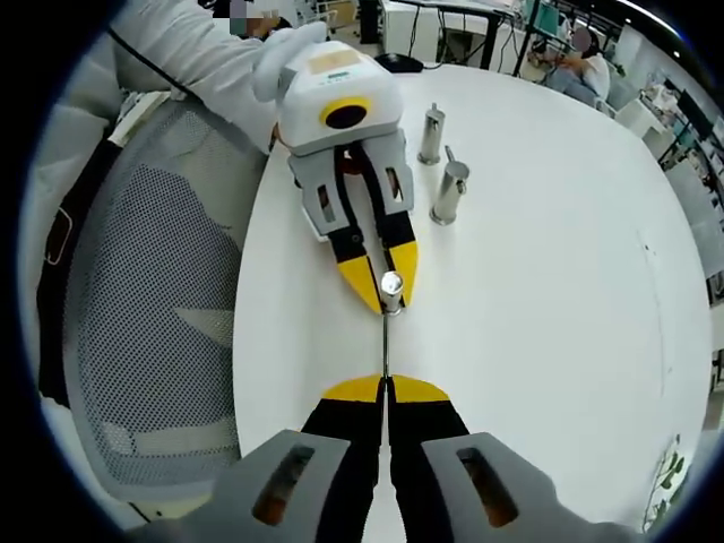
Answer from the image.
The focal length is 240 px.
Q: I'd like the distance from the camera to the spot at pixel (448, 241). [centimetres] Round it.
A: approx. 21 centimetres
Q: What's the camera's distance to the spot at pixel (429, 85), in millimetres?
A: approx. 323 millimetres
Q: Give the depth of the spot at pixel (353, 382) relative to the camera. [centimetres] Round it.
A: approx. 10 centimetres
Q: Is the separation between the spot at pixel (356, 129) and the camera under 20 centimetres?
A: yes
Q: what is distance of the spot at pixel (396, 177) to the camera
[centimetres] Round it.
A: approx. 16 centimetres
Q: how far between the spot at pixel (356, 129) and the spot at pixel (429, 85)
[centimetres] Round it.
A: approx. 33 centimetres
